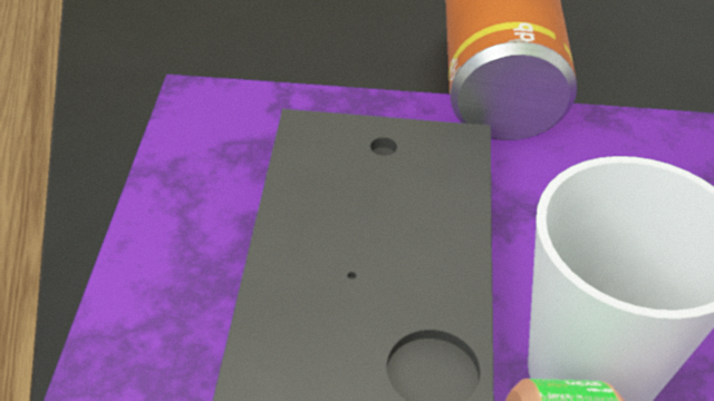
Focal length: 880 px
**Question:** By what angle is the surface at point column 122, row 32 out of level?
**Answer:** 0 deg

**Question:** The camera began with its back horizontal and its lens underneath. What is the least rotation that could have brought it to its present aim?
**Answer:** 44 deg

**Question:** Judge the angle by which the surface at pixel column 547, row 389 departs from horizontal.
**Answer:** 36 deg

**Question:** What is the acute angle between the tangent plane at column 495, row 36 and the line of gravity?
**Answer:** 67 deg

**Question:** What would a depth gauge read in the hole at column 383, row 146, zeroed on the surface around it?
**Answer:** 0.7 cm

